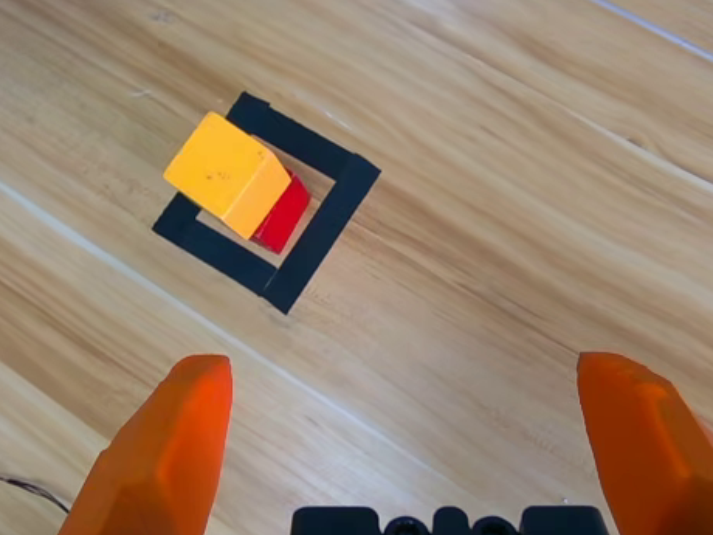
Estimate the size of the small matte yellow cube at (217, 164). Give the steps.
Real size ≈ 5.0 cm
Edges: (186, 141), (272, 205)
Apparent size = √((272 - 186)² + (205 - 141)²) = 107 px
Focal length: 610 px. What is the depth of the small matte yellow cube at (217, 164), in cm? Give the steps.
Depth = focal length · real size / apparent size = 610 · 5.0 / 107 = 28.5 cm
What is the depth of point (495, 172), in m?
0.35
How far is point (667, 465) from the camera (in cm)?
11.1
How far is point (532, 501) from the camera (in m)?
0.33
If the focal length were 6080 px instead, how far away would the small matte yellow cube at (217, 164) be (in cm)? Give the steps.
Depth = focal length · real size / apparent size = 6080 · 5.0 / 107 = 284.1 cm
